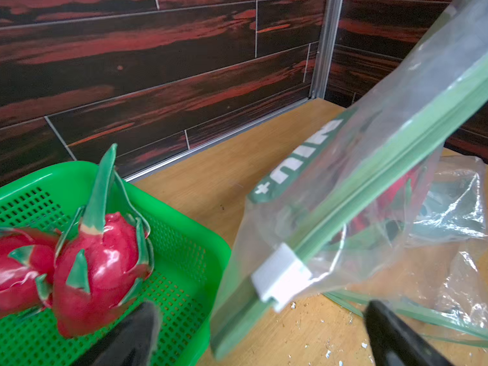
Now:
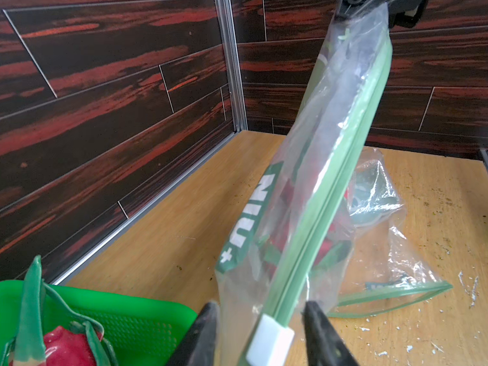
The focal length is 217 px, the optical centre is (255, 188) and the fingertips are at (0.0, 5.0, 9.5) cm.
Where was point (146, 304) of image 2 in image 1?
[189, 223]
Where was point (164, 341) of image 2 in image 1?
[195, 262]
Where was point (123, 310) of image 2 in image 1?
[169, 221]
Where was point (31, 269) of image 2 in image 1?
[108, 153]
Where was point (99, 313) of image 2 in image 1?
[150, 216]
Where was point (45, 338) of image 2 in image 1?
[106, 216]
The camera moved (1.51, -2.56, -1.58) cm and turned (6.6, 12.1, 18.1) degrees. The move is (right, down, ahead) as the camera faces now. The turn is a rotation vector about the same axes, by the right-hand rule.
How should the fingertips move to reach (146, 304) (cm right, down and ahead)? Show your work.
Same point in image 1: (189, 223)
Lens distortion: small, but non-square pixels can throw off triangulation
Estimated depth ≈ 25.4 cm
Right of the camera ≈ -12.9 cm
Down from the camera ≈ 12.7 cm
Offset = (right, down, depth) - fingertips = (-12.9, 12.7, 25.4) - (0.0, 5.0, 9.5) = (-12.9, 7.7, 15.9) cm
Between the fingers? no
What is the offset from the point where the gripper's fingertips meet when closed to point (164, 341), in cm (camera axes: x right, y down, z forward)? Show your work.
Same point in image 1: (195, 262)
Lens distortion: small, but non-square pixels can throw off triangulation
Estimated depth ≈ 26.2 cm
Right of the camera ≈ -11.2 cm
Down from the camera ≈ 17.3 cm
Offset = (right, down, depth) - fingertips = (-11.2, 17.3, 26.2) - (0.0, 5.0, 9.5) = (-11.2, 12.3, 16.7) cm
Between the fingers? no
